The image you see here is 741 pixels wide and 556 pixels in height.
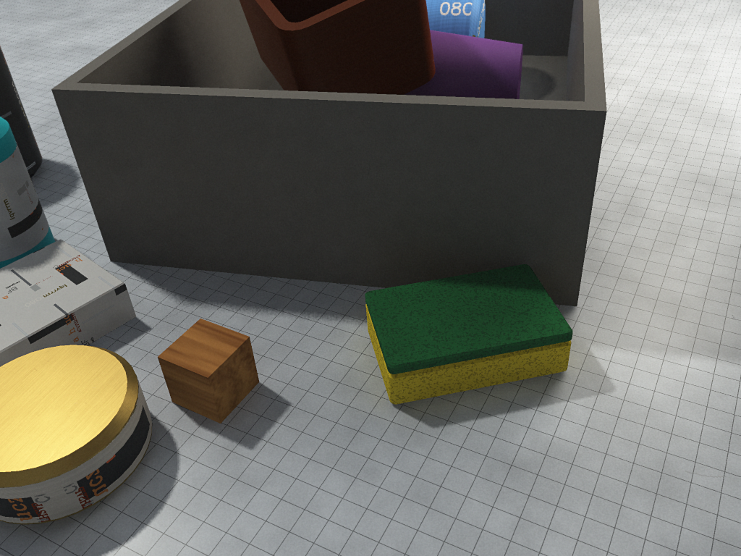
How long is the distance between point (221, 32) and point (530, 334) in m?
0.380

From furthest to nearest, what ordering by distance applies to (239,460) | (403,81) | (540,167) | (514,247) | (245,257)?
(403,81) > (245,257) > (514,247) > (540,167) > (239,460)

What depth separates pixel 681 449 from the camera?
0.325 meters

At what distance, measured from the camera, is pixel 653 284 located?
1.382 ft

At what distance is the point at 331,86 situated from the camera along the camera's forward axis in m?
0.459

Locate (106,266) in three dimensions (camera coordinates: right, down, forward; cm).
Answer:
(-17.4, -0.8, 46.9)

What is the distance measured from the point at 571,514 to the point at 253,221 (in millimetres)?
239

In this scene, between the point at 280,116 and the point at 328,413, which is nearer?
the point at 328,413

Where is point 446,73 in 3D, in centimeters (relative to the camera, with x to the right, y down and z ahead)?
(5.6, -15.0, 52.3)

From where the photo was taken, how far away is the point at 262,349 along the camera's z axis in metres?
0.396

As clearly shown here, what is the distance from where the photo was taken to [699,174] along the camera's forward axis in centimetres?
51.8

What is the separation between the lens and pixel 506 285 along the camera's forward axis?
1.257 feet

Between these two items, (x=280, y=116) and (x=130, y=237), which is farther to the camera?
(x=130, y=237)

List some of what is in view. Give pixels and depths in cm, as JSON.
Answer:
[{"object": "sponge", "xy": [465, 333], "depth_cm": 35.5}]

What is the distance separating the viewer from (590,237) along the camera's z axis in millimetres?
463

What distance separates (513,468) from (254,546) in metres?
0.119

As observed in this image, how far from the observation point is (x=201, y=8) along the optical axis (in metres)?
0.543

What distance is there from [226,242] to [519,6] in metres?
0.419
